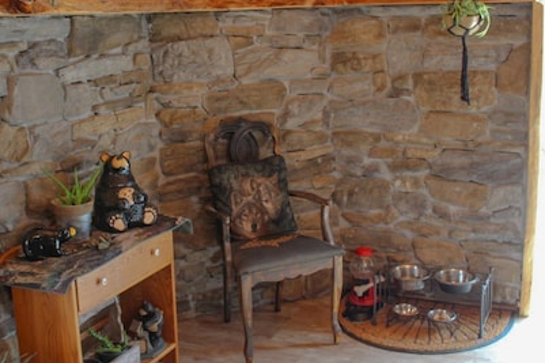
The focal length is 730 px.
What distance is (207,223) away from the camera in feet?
12.7

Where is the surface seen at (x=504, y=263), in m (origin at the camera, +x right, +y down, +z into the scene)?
(1.21, 0.43, 3.84)

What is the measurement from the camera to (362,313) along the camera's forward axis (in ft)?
12.5

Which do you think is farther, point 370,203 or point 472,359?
point 370,203

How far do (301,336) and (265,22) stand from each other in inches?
63.6

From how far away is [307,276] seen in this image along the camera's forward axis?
412cm

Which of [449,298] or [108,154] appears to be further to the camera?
[449,298]

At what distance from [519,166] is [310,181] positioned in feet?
3.61

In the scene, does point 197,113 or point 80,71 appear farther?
point 197,113

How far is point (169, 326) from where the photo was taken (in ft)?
11.0

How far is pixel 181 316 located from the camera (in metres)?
3.93

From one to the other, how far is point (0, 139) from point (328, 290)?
2.11m

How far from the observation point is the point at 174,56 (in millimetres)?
3625

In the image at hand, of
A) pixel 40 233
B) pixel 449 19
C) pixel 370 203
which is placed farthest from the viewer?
pixel 370 203

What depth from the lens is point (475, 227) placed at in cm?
386

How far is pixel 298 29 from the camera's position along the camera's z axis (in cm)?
384

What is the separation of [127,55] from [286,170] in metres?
1.02

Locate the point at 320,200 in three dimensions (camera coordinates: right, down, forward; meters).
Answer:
(0.24, 0.10, 3.70)

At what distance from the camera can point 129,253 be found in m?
2.96

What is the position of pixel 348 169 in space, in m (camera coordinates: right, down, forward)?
(0.42, -0.07, 4.07)

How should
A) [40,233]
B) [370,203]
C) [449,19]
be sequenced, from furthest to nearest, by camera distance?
1. [370,203]
2. [449,19]
3. [40,233]

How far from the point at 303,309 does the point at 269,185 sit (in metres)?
0.74

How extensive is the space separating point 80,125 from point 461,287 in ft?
6.57
